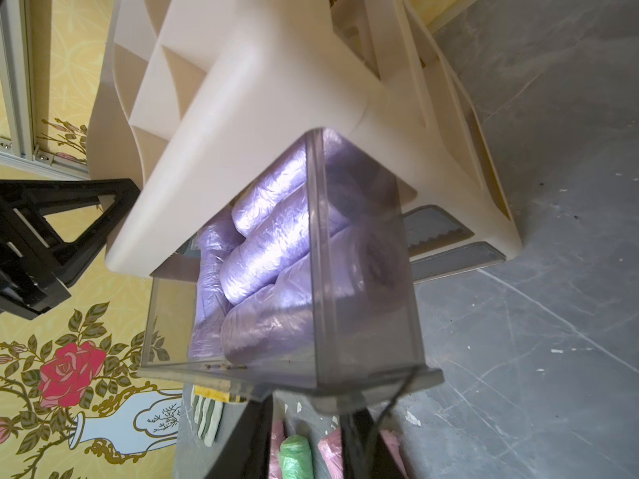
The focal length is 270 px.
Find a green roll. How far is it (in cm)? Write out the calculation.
Location: (294, 456)
Endpoints: (279, 458), (312, 456)
Span in the image = sqrt((312 - 279)^2 + (458 - 456)^2) = 33 px
Physical span: about 4.0 cm
Depth = focal length * physical span / span in the image = 270 * 4.0 / 33 = 32.7 cm
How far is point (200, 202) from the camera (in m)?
0.116
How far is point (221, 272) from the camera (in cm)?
18.2
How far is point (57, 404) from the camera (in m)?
0.583
